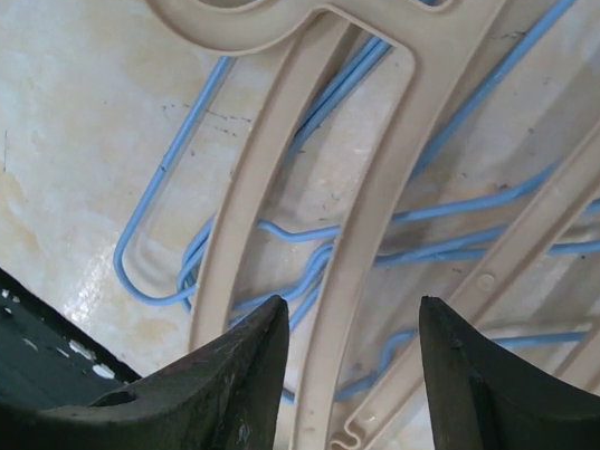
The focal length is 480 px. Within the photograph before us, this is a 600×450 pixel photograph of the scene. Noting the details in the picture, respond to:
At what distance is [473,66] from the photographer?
6.54 inches

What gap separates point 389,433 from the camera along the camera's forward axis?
22.1 centimetres

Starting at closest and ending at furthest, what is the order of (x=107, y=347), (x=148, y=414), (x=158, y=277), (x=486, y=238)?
(x=148, y=414), (x=486, y=238), (x=158, y=277), (x=107, y=347)

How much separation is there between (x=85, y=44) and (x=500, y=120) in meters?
0.171

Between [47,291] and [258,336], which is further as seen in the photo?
[47,291]

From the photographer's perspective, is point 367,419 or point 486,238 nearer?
point 486,238

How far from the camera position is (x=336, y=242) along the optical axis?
17.5 centimetres

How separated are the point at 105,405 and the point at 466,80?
151mm

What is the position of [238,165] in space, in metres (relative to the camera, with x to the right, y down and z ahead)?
(-0.023, -0.023, 0.191)

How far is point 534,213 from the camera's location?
0.152 metres

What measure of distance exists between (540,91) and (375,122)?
6.0 centimetres

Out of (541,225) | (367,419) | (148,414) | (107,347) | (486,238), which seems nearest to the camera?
(148,414)

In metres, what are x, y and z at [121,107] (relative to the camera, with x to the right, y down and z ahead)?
(-0.075, -0.050, 0.218)

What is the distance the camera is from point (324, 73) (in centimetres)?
17.7

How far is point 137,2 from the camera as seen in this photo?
20.2 cm

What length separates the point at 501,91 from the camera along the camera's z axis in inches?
6.50

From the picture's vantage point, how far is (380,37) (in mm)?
160

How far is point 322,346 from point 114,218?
116 millimetres

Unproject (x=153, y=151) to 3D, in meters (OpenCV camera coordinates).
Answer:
(-0.062, -0.032, 0.220)

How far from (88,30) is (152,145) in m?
0.052

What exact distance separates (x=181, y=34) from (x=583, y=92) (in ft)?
0.469

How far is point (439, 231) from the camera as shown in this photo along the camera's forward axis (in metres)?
0.187

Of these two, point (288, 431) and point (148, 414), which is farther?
point (288, 431)
